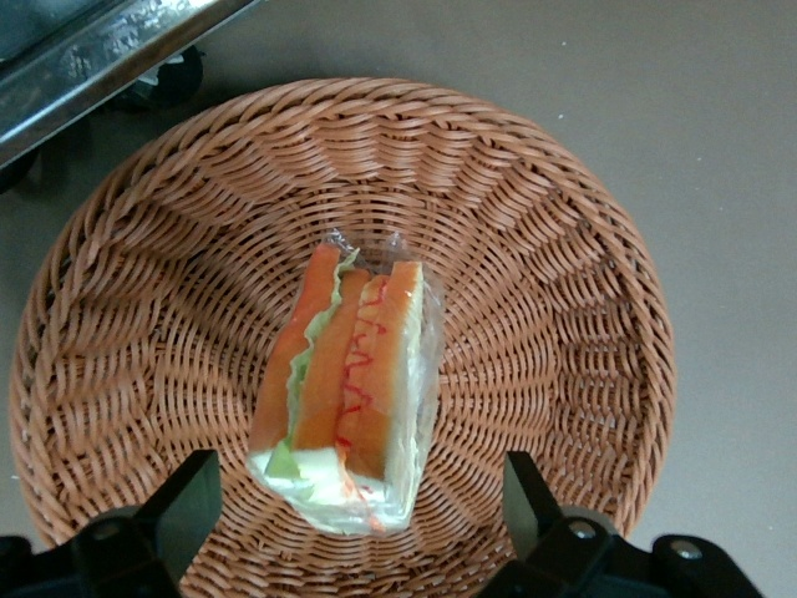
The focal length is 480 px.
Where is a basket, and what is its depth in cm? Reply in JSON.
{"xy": [562, 313], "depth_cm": 25.7}
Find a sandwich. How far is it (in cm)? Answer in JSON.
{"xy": [349, 386], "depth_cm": 15.1}
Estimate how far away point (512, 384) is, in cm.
26.1
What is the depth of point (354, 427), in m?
0.14
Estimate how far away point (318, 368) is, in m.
0.16
